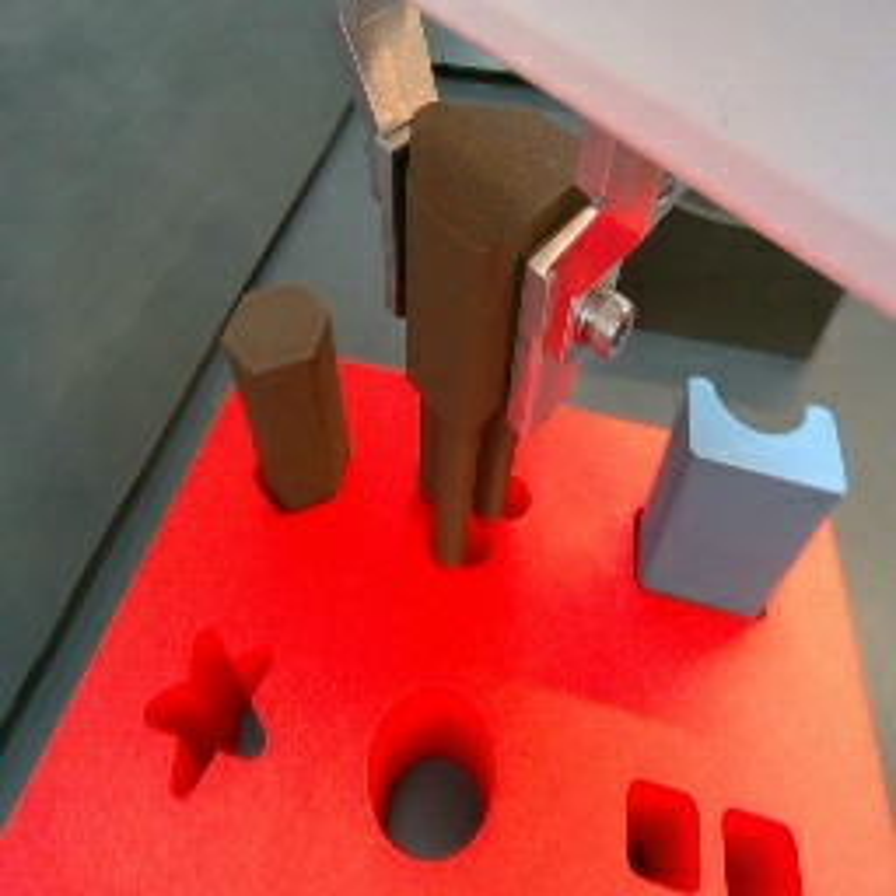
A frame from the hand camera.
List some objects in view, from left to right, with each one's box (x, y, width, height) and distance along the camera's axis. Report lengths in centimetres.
1. red board with holes: [0, 364, 896, 532]; 15.6 cm
2. brown hexagonal peg: [220, 287, 130, 224]; 16.4 cm
3. dark brown block: [406, 102, 178, 465]; 12.2 cm
4. dark brown block: [620, 206, 220, 151]; 29.1 cm
5. blue notched block: [637, 378, 210, 238]; 14.9 cm

